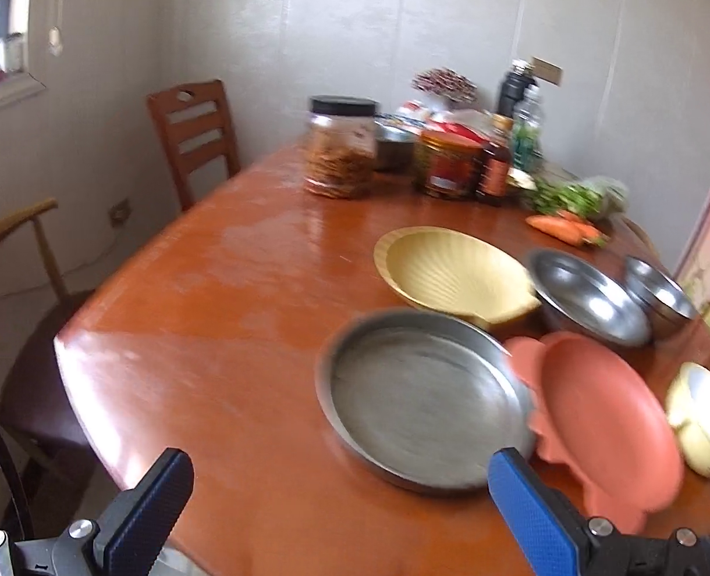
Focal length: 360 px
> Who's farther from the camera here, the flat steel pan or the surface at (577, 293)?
surface at (577, 293)
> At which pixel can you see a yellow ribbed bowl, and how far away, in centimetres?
(454, 277), 34.4 centimetres
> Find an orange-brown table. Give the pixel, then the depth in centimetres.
(230, 303), 28.4 centimetres
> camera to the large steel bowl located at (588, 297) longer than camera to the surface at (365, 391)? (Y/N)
Y.
